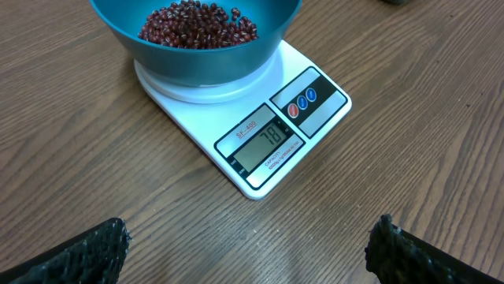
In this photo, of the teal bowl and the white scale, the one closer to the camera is the teal bowl.
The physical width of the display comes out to 0.020 metres.
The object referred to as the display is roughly 0.049 metres long.
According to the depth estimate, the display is 0.235 metres from the camera.
